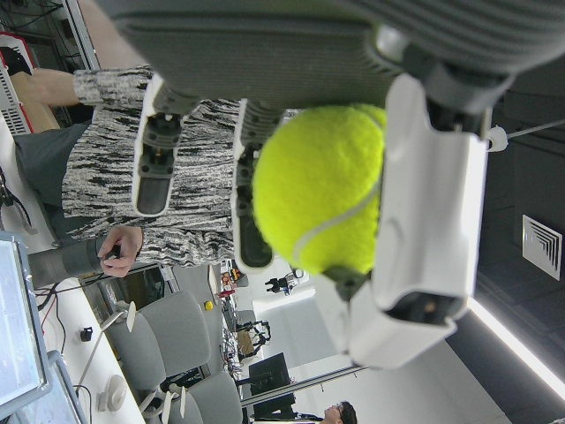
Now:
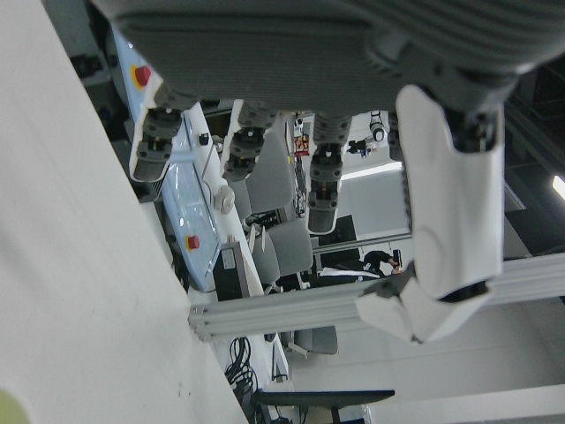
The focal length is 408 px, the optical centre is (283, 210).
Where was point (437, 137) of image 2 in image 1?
moved
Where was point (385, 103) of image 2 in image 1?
on the gripper
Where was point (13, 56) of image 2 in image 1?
out of view
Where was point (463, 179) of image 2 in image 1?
moved
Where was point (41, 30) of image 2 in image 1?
out of view
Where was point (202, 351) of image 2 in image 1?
out of view
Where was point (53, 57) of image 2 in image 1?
out of view
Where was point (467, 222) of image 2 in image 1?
moved
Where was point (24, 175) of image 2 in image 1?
out of view
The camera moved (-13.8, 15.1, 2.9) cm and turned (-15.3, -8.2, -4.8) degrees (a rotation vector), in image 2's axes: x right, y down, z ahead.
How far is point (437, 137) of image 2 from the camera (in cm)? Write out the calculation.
Same point in image 1: it moved, so can't triangulate
Estimated depth: about 7.7 cm
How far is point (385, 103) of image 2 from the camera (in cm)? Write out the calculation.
Same point in image 1: it moves with the camera, so can't triangulate
Estimated depth: about 9.4 cm
